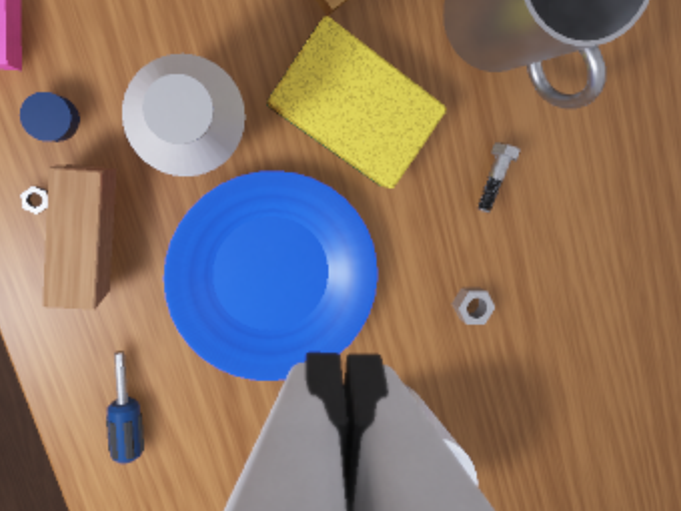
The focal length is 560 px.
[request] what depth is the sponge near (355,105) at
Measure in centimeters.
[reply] 37.5 centimetres
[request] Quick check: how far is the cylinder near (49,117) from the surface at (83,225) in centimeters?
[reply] 7.5 centimetres
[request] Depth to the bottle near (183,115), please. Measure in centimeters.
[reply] 23.5 centimetres
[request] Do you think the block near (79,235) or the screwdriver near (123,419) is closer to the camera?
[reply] The block
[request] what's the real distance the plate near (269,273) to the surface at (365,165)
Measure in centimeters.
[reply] 10.5 centimetres
